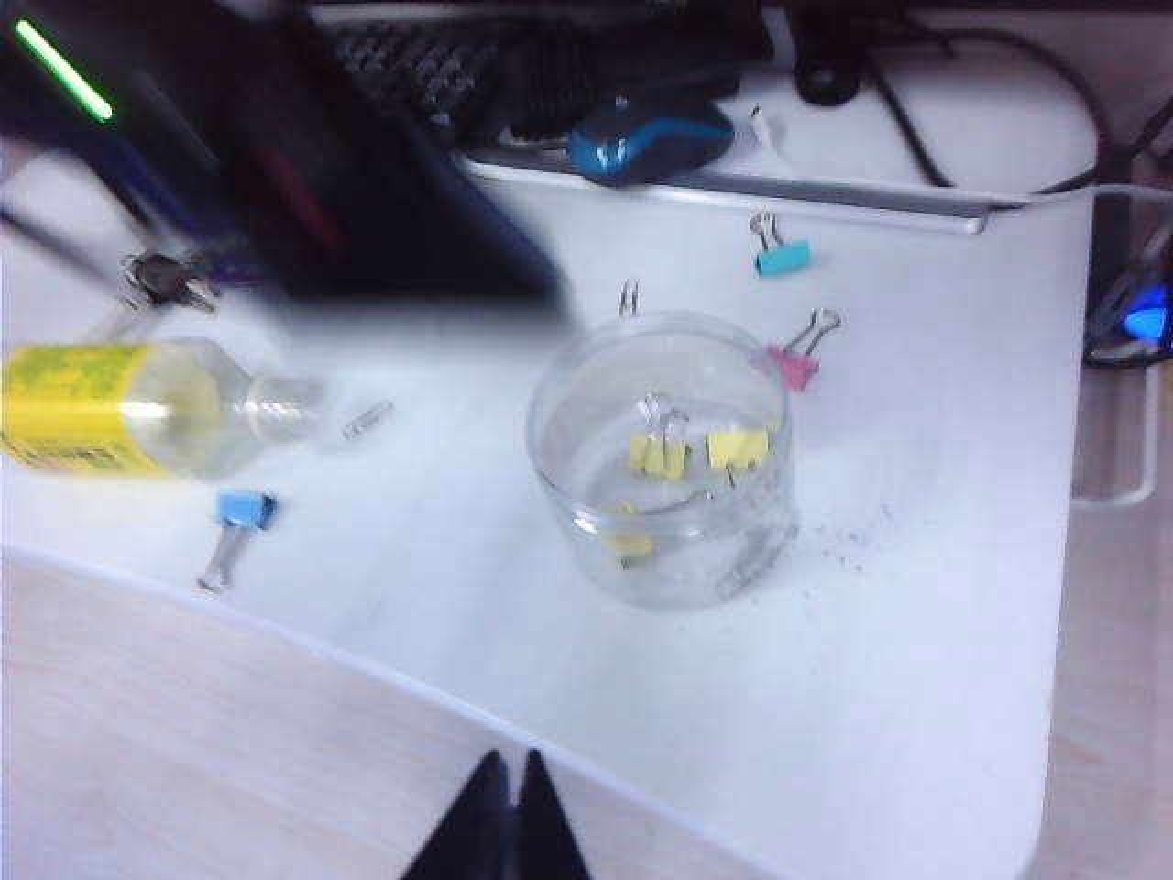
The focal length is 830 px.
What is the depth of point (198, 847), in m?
0.37
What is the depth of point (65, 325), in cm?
51.4
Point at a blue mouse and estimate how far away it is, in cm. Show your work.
Position in the image: (651, 138)
Opposite edges: (569, 152), (734, 130)
Apparent size = √((734 - 569)² + (152 - 130)²) = 166 px
True size ≈ 9.6 cm
Distance from the camera = focal length × true size / apparent size = 830 × 9.6 / 166 = 48.0 cm
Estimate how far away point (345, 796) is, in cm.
37.0
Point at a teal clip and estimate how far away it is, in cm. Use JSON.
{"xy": [779, 253], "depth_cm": 41.6}
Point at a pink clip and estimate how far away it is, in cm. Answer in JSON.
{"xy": [798, 358], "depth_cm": 38.5}
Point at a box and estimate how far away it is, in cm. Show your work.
Position in the image: (734, 367)
Opposite edges: (653, 314), (667, 607)
Apparent size = √((667 - 653)² + (607 - 314)²) = 293 px
True size ≈ 11.7 cm
Distance from the camera = focal length × true size / apparent size = 830 × 11.7 / 293 = 33.1 cm
